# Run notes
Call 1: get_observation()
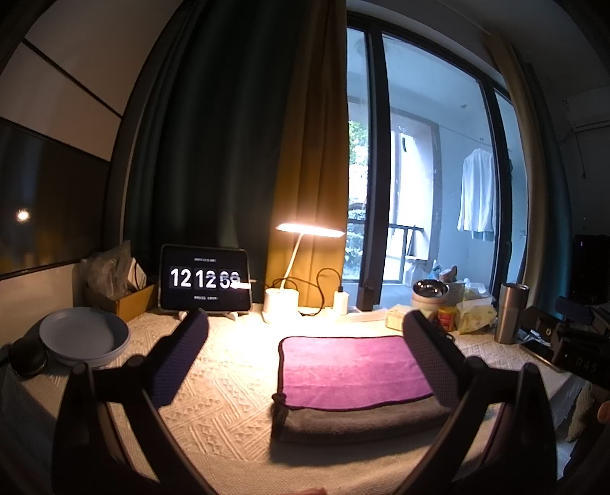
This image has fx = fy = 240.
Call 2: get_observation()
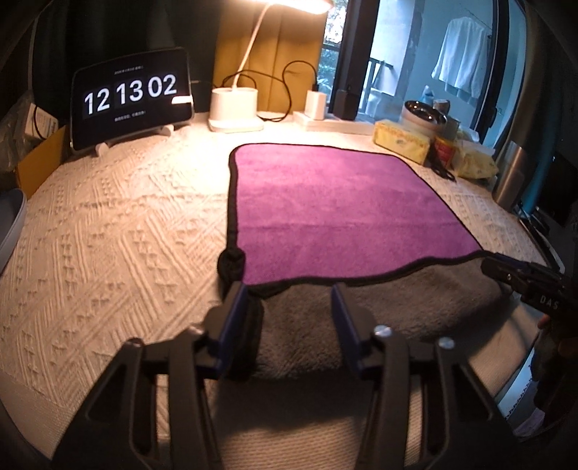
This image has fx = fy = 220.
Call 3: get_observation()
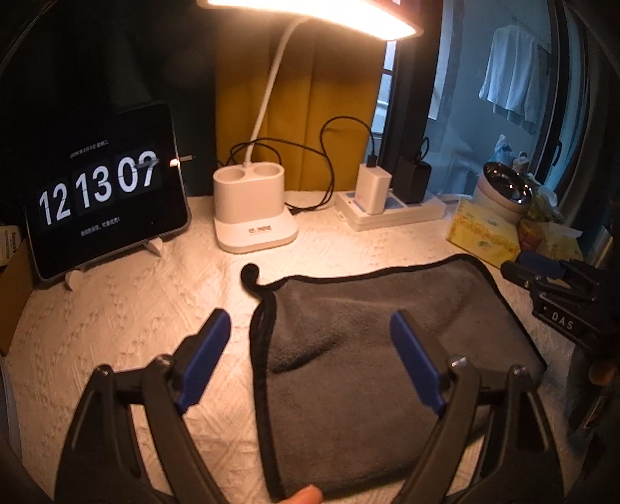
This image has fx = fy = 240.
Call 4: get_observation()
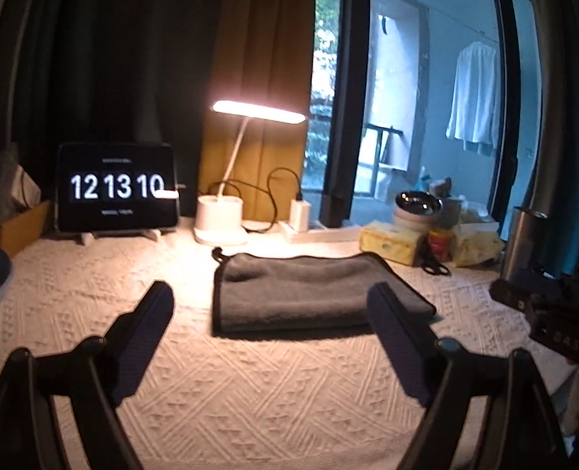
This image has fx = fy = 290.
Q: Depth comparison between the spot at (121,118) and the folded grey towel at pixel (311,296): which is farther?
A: the spot at (121,118)
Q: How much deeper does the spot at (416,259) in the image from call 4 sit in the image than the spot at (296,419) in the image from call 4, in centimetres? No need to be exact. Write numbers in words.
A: thirty-four centimetres
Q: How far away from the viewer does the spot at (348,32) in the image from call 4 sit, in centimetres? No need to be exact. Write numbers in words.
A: sixty-three centimetres
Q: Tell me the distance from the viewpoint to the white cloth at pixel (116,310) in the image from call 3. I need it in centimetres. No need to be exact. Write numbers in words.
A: eighteen centimetres
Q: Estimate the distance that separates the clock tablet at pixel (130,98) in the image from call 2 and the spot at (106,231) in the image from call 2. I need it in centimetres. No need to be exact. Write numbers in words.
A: thirty centimetres
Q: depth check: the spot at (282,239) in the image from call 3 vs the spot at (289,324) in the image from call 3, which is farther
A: the spot at (282,239) in the image from call 3
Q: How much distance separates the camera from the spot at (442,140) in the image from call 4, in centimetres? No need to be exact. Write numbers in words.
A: two hundred twelve centimetres
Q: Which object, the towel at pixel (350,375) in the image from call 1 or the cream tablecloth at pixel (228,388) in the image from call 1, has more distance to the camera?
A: the towel
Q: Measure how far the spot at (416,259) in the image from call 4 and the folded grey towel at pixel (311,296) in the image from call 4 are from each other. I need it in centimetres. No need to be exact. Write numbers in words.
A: twenty-nine centimetres
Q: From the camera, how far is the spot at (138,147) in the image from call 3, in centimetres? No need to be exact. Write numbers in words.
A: twenty-two centimetres
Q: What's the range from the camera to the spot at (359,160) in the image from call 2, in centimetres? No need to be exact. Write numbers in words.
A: thirty-two centimetres
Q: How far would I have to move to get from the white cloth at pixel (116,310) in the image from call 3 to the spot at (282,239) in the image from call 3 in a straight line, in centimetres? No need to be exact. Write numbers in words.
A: twenty-one centimetres
